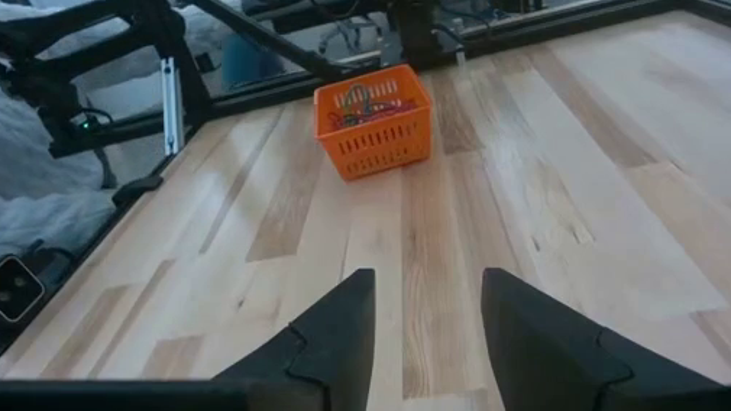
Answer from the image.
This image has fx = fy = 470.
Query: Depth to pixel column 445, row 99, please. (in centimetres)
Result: ~58.0 cm.
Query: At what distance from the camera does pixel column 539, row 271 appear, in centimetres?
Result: ~29.3 cm.
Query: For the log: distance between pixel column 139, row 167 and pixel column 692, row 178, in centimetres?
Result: ~67.3 cm.
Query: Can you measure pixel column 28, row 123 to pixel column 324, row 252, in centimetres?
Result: ~69.4 cm.
